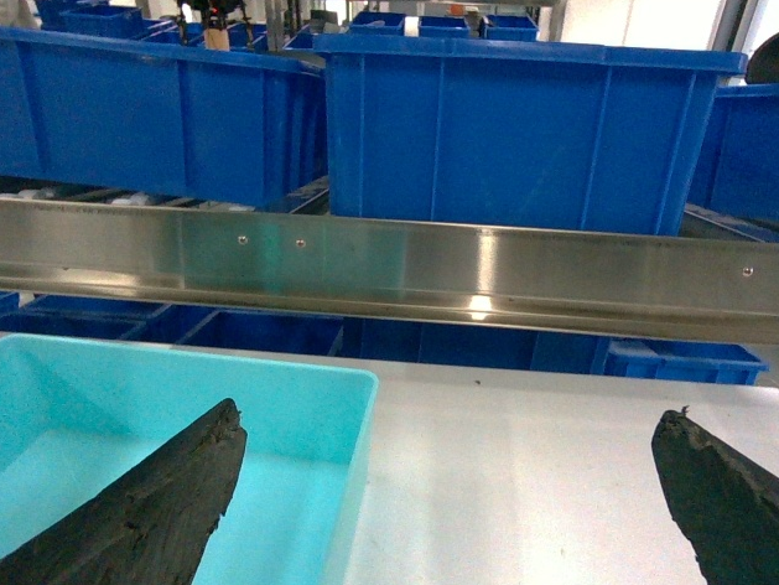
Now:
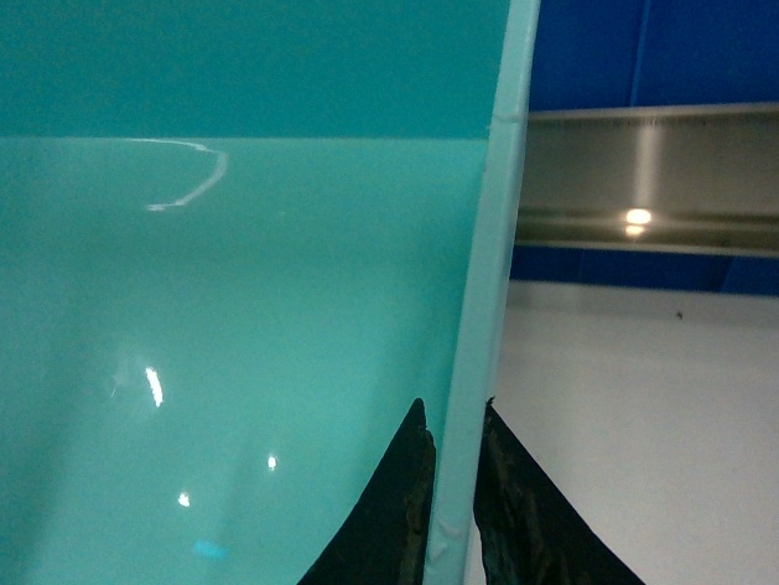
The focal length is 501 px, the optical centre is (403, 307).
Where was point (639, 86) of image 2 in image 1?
[436, 206]
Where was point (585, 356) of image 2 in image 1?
[408, 411]
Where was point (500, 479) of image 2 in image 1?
on the gripper
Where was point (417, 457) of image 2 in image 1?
on the gripper
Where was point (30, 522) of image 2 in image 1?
out of view
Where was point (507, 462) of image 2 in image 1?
on the gripper
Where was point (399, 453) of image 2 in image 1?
on the gripper
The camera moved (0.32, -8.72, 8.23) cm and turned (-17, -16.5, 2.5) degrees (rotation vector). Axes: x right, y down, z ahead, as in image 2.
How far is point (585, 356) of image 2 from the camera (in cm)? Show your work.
Match in image 1: (408, 411)
Lens distortion: small
Corrected for the turn = (408, 411) rotated by (17, 16.5, -2.5) degrees = (558, 257)
Shift in y = 257 − 356 = -99 px
Pixels from centre = 257 − 307 = -50 px
Depth = (focal length × move down − pixels from centre × move ahead) / shift = (501 × (-8.72) − (-50) × 8.23) / (-99) = (-4368.72 − (-411.5)) / (-99) = -3957.22 / (-99) = 40.0 cm
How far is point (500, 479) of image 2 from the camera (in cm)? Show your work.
Match in image 1: it moves with the camera, so can't triangulate
Depth by eye ≈ 7.7 cm
